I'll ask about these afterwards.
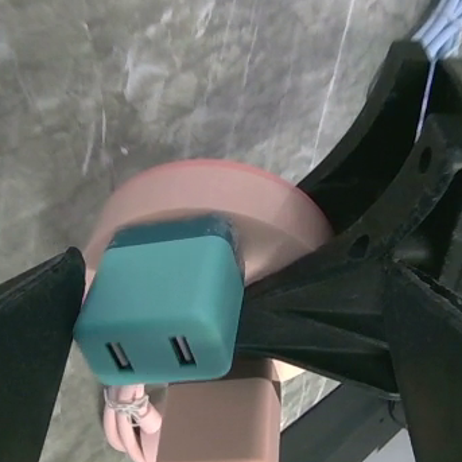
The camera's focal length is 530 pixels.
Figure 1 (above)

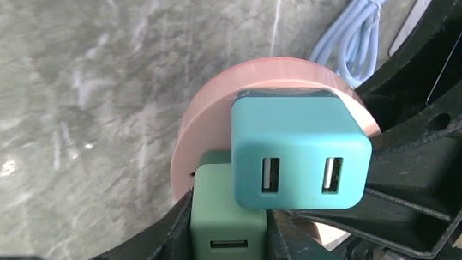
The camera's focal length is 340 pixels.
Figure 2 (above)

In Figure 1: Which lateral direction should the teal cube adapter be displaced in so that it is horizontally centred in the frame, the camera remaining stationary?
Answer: right
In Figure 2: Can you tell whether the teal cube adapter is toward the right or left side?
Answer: right
